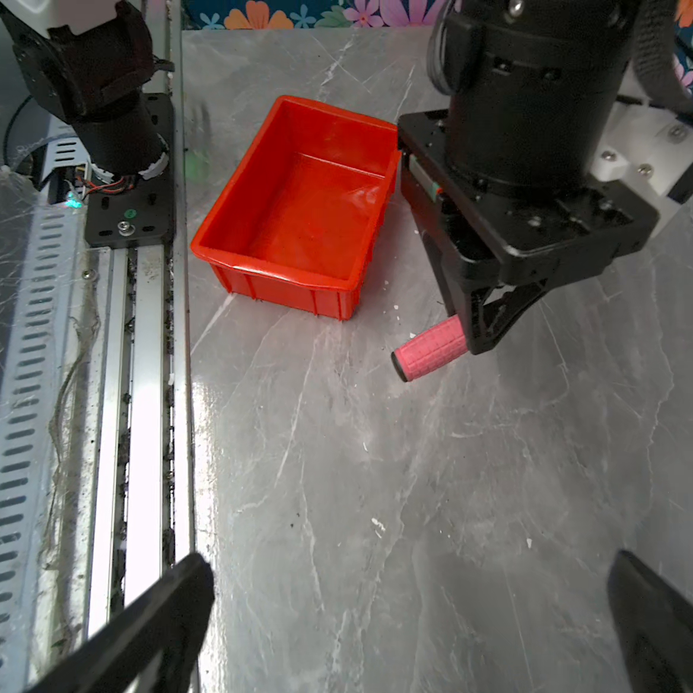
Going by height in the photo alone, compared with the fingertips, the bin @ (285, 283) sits higher.
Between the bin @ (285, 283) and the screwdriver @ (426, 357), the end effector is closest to the screwdriver.
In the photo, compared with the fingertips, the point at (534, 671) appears lower.
